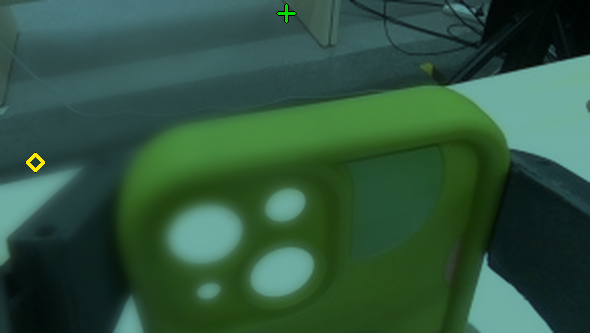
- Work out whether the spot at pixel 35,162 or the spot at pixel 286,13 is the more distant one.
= spot at pixel 286,13
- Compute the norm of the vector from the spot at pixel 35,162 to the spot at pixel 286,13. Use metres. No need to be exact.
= 1.20
